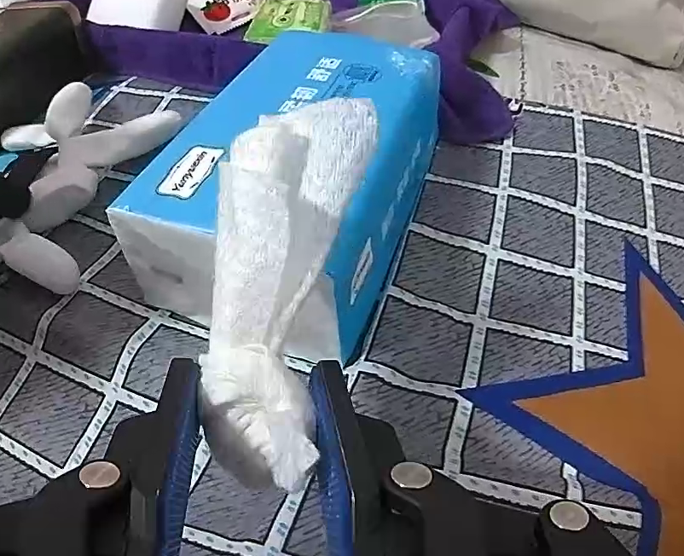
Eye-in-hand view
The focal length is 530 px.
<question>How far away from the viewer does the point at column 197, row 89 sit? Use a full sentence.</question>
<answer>The point at column 197, row 89 lies at roughly 31.9 cm from the camera.</answer>
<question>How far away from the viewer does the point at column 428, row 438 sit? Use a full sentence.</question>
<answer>The point at column 428, row 438 lies at roughly 16.9 cm from the camera.</answer>
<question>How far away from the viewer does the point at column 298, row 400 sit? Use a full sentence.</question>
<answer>The point at column 298, row 400 lies at roughly 10.7 cm from the camera.</answer>
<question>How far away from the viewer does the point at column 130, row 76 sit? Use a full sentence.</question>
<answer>The point at column 130, row 76 lies at roughly 33.4 cm from the camera.</answer>
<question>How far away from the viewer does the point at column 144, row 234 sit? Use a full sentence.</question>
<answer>The point at column 144, row 234 lies at roughly 17.2 cm from the camera.</answer>
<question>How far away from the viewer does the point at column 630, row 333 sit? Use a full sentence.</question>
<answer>The point at column 630, row 333 lies at roughly 20.3 cm from the camera.</answer>
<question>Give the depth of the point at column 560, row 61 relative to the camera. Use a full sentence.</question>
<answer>The camera sees the point at column 560, row 61 at a depth of 36.3 cm.</answer>
